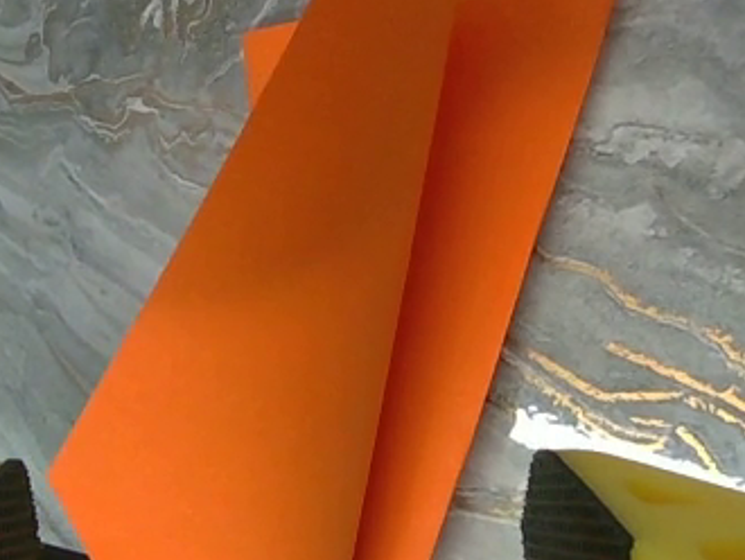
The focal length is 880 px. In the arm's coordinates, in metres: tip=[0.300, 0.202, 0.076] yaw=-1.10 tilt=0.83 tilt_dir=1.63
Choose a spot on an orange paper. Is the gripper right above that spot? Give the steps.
Orange paper: at (258, 466)
Going straight down, the gripper lands at: (567, 341)
Error right in the picture ≈ -0.026 m
Error up in the picture ≈ -0.013 m
Picture right, in the arm's axes = (cos(yaw), sin(yaw)) = (cos(-1.10), sin(-1.10)) = (0.454, -0.891)
Picture up, in the arm's axes = (-sin(yaw), cos(yaw)) = (0.891, 0.454)
Move = error right · picture right + error up · picture up = -0.026 · (0.454, -0.891) + (-0.013) · (0.891, 0.454) = (-0.023, 0.017) m
Goal = tip + move = (0.300, 0.202) + (-0.023, 0.017) = (0.277, 0.219) m
Distance to move = √((-0.023)² + 0.017²) = 0.029 m
Lined up (within 0.02 m)? 0.029 ≥ 0.02, so no
